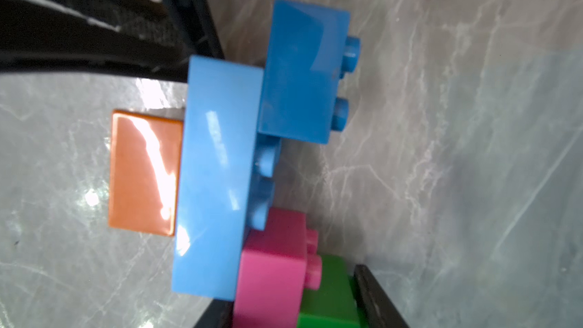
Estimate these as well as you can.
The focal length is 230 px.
In this image, which way should the gripper move vertically to get closer to the pink brick near (275, 274)? Answer up or down.
Answer: up
In this gripper-camera shot, is the green brick near (328, 321) positioned more than 6 centimeters from the fingertips, measured point to point?
Answer: no
